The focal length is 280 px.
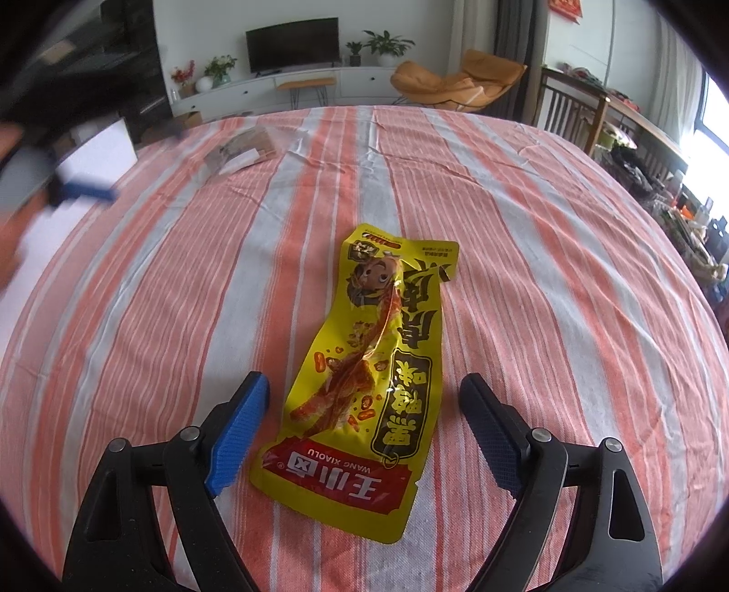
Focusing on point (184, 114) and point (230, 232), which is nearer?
point (230, 232)

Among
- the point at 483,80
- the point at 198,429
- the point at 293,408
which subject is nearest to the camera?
the point at 198,429

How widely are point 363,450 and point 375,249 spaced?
10.4 centimetres

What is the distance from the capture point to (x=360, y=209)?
0.632ft

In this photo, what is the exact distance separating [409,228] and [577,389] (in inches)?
5.55

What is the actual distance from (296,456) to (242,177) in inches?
9.77

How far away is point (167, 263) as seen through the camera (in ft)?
0.549

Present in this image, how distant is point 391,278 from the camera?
0.134 metres

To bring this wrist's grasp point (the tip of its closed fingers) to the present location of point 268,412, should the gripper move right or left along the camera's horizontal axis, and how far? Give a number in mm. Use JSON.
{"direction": "left", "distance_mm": 40}

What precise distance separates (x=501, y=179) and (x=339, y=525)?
288 millimetres

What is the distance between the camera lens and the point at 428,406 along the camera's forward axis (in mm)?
104

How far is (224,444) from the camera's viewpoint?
0.067m

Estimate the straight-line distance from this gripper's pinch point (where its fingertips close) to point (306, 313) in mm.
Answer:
43

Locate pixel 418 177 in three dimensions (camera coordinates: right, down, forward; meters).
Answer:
(0.049, -0.107, 0.221)

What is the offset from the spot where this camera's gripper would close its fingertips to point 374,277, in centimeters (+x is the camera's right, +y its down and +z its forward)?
(0.6, -4.9, 1.0)

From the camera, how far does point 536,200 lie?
207 millimetres

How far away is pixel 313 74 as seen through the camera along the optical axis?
1.794 m

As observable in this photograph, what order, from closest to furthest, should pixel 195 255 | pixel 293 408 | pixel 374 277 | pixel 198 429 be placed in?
pixel 198 429 < pixel 293 408 < pixel 374 277 < pixel 195 255

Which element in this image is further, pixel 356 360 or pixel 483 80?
pixel 483 80

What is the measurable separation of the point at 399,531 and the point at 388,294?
4.02 inches

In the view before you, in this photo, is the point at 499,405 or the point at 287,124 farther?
the point at 287,124

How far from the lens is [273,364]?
0.122 metres

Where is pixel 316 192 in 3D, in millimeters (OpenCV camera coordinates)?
(-35, -87, 209)

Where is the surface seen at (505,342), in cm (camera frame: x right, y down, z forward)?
(7.2, 2.0, 12.5)

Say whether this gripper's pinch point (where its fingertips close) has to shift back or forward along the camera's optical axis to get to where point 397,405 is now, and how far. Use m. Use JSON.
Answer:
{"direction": "back", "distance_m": 0.027}

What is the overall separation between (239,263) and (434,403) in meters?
0.137

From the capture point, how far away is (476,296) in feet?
0.470
